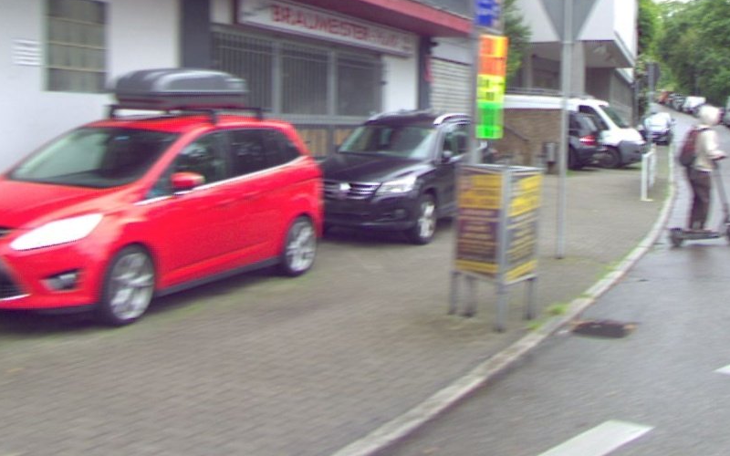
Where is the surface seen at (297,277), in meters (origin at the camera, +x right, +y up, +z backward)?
(-0.71, -0.50, -9.60)

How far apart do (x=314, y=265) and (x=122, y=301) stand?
3.45 metres

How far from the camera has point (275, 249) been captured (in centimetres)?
919

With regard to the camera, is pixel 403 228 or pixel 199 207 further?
pixel 403 228

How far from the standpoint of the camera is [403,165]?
11.9 metres

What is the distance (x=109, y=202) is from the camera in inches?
278

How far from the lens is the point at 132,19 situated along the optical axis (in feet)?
33.6

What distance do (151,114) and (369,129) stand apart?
5096 millimetres

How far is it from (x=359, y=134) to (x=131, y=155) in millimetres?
4854

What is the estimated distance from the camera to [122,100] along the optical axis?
8396 mm

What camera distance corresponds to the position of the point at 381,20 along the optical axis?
53.3 ft

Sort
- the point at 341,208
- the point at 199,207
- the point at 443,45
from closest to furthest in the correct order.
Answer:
the point at 199,207 → the point at 341,208 → the point at 443,45

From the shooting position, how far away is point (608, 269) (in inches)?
415

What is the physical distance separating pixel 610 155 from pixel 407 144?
51.1ft

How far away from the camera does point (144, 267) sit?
7362 mm

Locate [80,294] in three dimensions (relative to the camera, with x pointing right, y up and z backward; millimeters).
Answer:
(-2111, -469, -6728)

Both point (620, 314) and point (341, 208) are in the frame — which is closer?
point (620, 314)

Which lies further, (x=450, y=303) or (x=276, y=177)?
(x=276, y=177)

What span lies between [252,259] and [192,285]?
1.02 meters

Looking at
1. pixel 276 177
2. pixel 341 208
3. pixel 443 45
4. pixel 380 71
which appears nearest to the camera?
pixel 276 177

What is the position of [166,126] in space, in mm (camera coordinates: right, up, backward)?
(-1814, 891, -8188)

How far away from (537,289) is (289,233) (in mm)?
2721

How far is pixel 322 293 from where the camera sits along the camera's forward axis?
28.7 ft
